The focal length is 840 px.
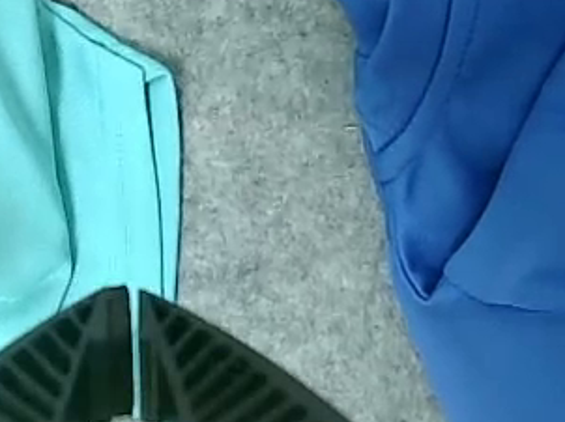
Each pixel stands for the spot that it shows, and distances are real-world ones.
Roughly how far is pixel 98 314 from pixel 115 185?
14.0 cm

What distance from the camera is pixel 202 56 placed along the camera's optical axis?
0.258 meters

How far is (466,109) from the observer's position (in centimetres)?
24.6

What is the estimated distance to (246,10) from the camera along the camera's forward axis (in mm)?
258

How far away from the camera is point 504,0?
0.236 m

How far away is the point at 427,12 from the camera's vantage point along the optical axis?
0.230 metres

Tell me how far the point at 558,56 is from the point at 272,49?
82mm

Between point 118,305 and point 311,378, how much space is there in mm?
148

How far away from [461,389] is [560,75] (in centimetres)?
9.6

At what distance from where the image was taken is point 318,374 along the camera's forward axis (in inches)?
10.45

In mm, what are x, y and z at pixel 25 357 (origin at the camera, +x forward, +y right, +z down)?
(110, -34, 20)

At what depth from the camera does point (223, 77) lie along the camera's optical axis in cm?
25.9

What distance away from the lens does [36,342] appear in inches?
4.47

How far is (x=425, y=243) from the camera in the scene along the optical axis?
0.825 feet

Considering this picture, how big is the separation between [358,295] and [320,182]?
0.120 ft

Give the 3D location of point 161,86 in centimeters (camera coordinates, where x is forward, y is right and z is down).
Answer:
(25.2, -3.6, -3.8)

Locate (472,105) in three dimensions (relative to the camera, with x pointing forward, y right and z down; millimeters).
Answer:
(246, 53, -30)

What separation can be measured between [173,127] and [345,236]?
62 mm
